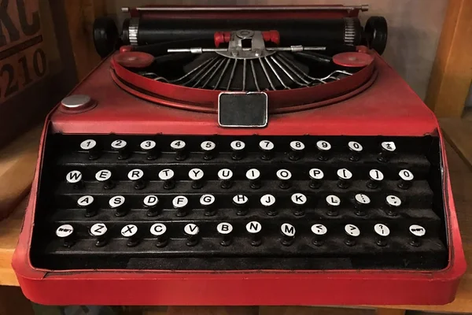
the vintage typewriter at (242, 169) span across	28.1 cm.
real distance the red metal body at (245, 285) to the typewriter keyboard at (238, 203)	5.4 cm.
the metal rod at (246, 7) longest visible dimension	22.0 cm.
the metal rod at (246, 7)/the red metal body closer to camera	The red metal body.
camera-to-typewriter keyboard distance	46.2 cm.
the typewriter keyboard end-to-end length	27.5 cm.
